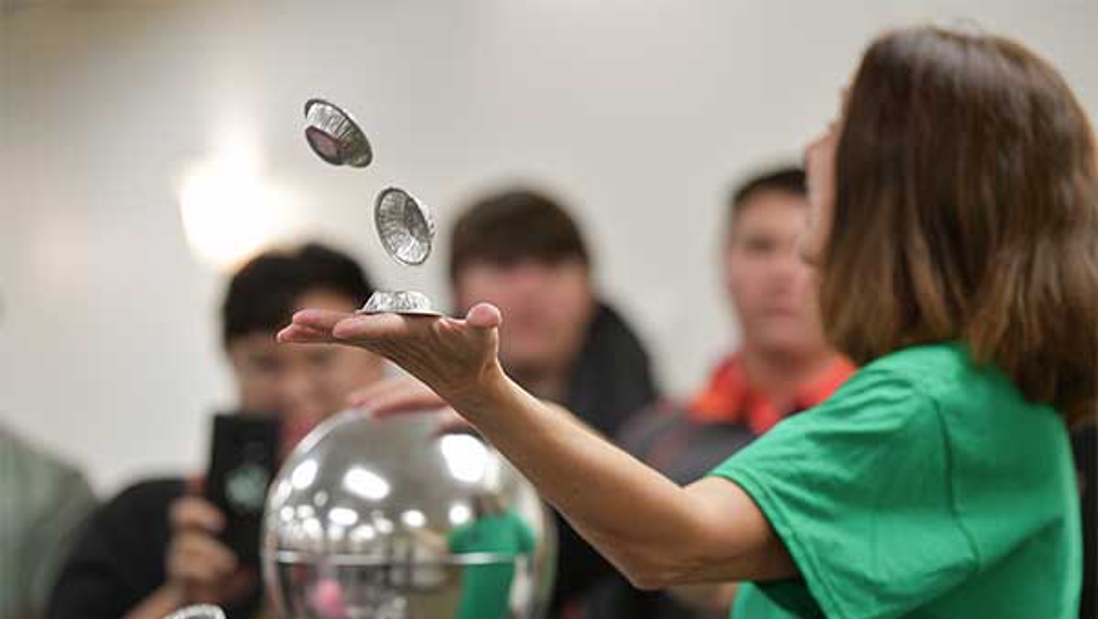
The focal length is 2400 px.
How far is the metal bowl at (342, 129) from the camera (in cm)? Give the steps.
Edges: (305, 102), (368, 166)
Physical size: about 6.0 cm
Size in pixels = sqrt((368 - 305)^2 + (166 - 102)^2) = 90 px
Distance = focal length * physical size / size in pixels = 2400 * 6.0 / 90 = 160.0 cm
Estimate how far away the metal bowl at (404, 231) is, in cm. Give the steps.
Edges: (386, 188), (422, 264)
Physical size: about 5.6 cm
Size in pixels = sqrt((422 - 386)^2 + (264 - 188)^2) = 84 px
Distance = focal length * physical size / size in pixels = 2400 * 5.6 / 84 = 160.0 cm
